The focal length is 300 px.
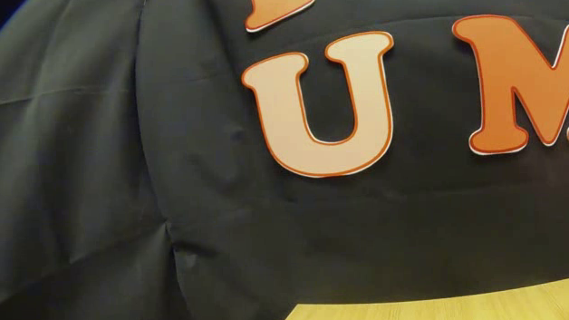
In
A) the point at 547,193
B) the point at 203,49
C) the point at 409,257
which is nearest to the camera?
the point at 547,193

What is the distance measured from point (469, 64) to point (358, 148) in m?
0.310

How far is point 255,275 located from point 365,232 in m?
0.376

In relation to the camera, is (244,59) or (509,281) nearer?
(509,281)

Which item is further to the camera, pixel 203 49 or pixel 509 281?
pixel 203 49

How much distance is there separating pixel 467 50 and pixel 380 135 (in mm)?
277

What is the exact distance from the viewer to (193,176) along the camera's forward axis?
809 millimetres

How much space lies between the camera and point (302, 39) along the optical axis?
646 millimetres

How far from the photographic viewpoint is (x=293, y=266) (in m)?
0.758

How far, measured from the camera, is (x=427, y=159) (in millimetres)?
545

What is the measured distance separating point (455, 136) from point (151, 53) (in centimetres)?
93.3

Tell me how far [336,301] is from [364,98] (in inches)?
24.24

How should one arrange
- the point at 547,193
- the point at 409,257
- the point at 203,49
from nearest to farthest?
the point at 547,193 → the point at 409,257 → the point at 203,49

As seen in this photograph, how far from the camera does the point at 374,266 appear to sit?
2.119ft

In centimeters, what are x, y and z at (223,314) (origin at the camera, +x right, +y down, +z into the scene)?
(-22.2, 51.1, 76.9)

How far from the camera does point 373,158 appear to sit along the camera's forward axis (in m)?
0.594

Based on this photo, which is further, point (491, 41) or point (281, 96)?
point (281, 96)

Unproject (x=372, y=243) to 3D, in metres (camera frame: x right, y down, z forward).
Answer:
(0.205, 0.224, 0.636)

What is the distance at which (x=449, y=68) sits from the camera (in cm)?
48.7

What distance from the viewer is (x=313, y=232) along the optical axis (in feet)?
2.316

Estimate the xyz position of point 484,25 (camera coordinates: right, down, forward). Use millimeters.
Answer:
(363, -337, 432)

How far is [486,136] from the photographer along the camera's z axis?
472 mm

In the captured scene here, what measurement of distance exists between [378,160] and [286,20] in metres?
0.459
